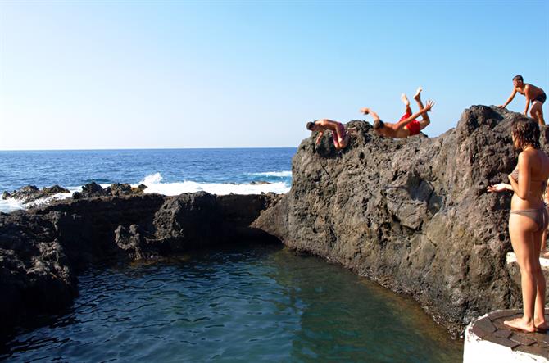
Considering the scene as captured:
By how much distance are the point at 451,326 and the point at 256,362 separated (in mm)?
4342

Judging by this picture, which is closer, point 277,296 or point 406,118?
point 406,118

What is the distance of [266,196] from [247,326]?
35.1 ft

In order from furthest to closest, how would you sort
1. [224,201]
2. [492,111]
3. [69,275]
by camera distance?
[224,201]
[69,275]
[492,111]

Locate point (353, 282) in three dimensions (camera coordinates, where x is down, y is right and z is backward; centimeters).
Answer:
(304, 239, -1316)

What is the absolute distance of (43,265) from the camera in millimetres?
12320

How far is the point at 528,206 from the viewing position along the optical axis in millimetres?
5785

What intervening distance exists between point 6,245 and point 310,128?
975 centimetres

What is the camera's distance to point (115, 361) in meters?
8.79

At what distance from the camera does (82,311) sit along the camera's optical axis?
1136 cm

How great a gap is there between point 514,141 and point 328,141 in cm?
1088

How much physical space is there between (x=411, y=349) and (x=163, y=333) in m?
5.47

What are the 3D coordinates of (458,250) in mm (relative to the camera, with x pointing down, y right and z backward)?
(1548, 4136, -9812)

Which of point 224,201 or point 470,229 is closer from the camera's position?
point 470,229

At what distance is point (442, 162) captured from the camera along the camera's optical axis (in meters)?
11.5

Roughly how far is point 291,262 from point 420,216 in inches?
216

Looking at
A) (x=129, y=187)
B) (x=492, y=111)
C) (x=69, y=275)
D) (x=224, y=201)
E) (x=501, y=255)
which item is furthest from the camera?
(x=129, y=187)

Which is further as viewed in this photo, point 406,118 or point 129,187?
point 129,187

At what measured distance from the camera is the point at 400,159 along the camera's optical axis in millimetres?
13125

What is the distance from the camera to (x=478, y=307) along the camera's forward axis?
927cm

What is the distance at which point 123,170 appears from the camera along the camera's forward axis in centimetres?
7188

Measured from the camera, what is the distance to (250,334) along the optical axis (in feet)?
32.6

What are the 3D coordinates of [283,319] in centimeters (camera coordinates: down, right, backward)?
(341, 21, -1082)
